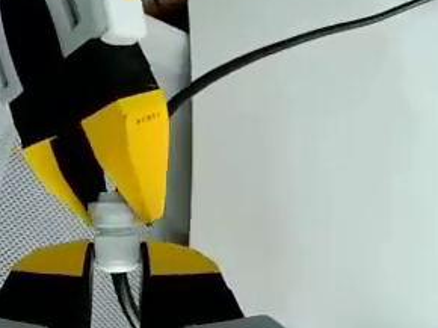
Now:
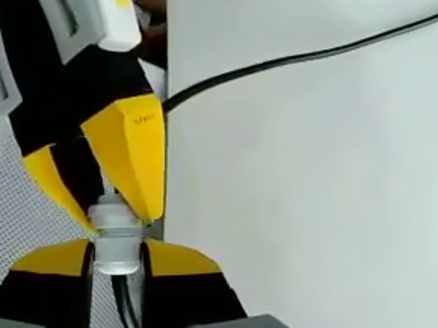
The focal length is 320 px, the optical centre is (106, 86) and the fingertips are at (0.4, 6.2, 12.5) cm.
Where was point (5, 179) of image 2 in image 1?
[21, 157]
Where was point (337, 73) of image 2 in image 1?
[355, 48]
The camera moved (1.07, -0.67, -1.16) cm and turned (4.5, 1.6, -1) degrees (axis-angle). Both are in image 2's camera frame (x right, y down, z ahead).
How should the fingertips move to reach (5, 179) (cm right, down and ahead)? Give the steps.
Same point in image 1: (21, 157)
Lens distortion: too large to triangulate
Estimated depth ≈ 27.0 cm
Right of the camera ≈ -9.1 cm
Down from the camera ≈ 8.3 cm
From the fingertips = (right, down, depth) - fingertips = (-9.1, 8.3, 27.0) - (0.4, 6.2, 12.5) = (-9.5, 2.1, 14.5) cm
Would closing now pinch that exact spot? no
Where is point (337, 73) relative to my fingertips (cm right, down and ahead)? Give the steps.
Same point in image 1: (355, 48)
Lens distortion: too large to triangulate
Estimated depth ≈ 22.1 cm
Right of the camera ≈ 19.6 cm
Down from the camera ≈ -1.1 cm
From the fingertips = (right, down, depth) - fingertips = (19.6, -1.1, 22.1) - (0.4, 6.2, 12.5) = (19.2, -7.3, 9.6) cm
Would closing now pinch that exact spot? no
